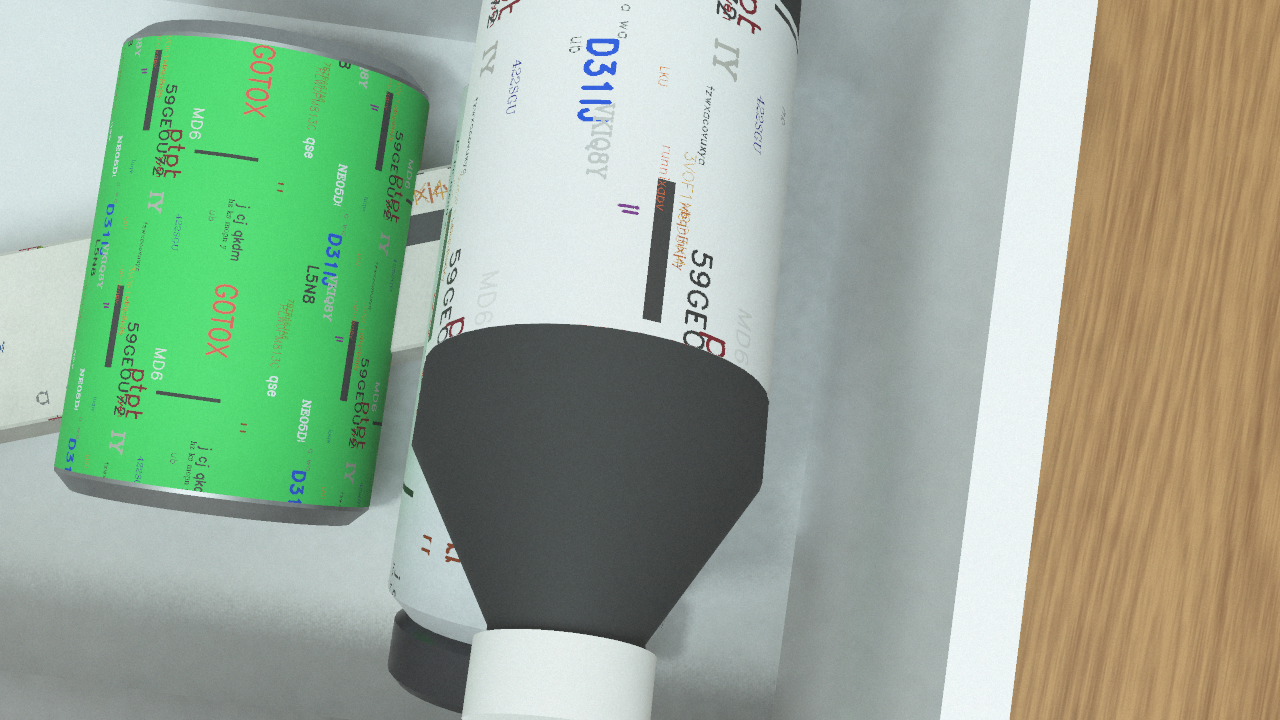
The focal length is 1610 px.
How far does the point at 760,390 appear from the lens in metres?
0.265

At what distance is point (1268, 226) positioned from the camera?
1.417 feet

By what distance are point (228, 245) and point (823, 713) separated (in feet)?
0.535

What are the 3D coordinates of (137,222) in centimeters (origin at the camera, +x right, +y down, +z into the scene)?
(-11.2, -3.1, 36.0)

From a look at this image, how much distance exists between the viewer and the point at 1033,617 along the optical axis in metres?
0.425

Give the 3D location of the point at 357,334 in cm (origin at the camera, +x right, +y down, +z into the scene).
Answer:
(-6.5, -0.6, 37.2)

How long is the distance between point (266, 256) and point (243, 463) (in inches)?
1.81

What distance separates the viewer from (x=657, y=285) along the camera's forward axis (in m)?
0.253

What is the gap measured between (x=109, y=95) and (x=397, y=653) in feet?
0.590

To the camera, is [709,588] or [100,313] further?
[709,588]

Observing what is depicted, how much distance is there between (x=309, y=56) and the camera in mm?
360

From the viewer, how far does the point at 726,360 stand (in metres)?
0.256

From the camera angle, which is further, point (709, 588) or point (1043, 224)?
point (709, 588)

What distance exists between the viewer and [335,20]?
42.9 centimetres

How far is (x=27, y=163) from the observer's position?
0.431m

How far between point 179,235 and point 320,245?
3.1cm

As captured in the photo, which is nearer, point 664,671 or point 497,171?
point 497,171

